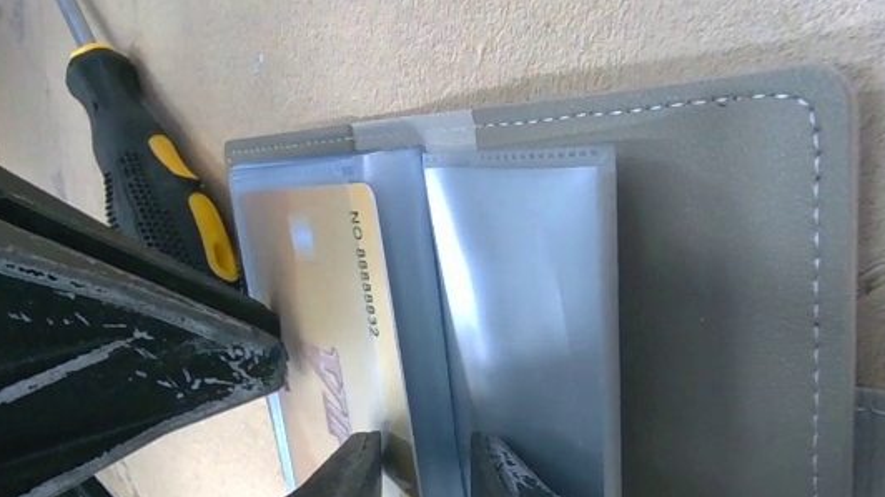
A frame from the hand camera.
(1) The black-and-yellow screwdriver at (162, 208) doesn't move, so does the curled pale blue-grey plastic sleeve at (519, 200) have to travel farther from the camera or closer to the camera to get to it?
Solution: farther
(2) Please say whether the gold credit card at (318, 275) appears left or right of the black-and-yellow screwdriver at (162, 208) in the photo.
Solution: right
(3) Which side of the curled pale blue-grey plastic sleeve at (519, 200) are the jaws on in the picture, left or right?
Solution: left
